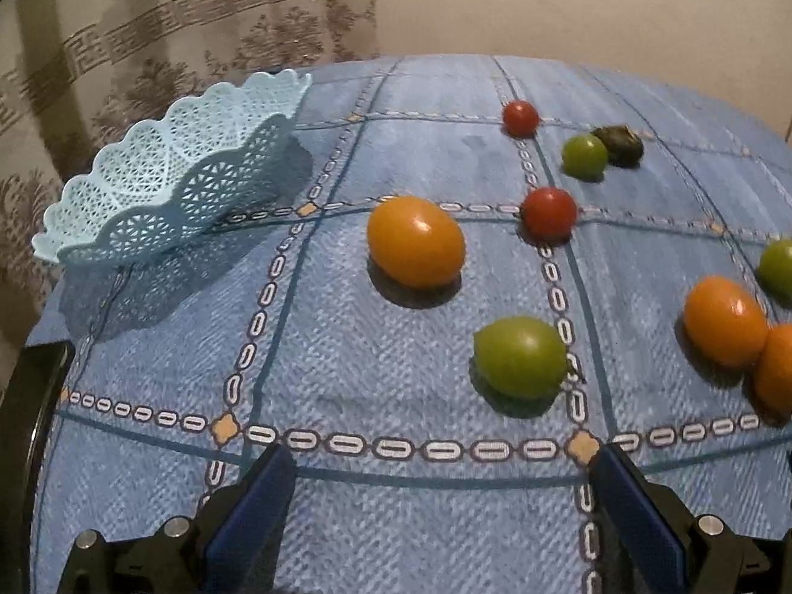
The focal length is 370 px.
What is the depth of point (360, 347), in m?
0.14
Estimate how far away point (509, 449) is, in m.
0.12
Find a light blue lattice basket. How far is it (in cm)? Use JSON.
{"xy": [160, 185], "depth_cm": 21.8}
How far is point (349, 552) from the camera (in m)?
0.10
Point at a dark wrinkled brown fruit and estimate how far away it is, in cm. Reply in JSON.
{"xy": [625, 150], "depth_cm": 20.6}
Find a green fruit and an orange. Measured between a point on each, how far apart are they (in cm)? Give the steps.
Green fruit: at (521, 355), depth ≈ 11.1 cm
Orange: at (416, 243), depth ≈ 13.4 cm
Gap in the image plane ≈ 5.2 cm
Depth gap = 13.4 - 11.1 = 2.3 cm
Straight-line distance = sqrt(gap in the image plane^2 + depth gap^2) = sqrt(5.2^2 + 2.3^2) = 5.7 cm
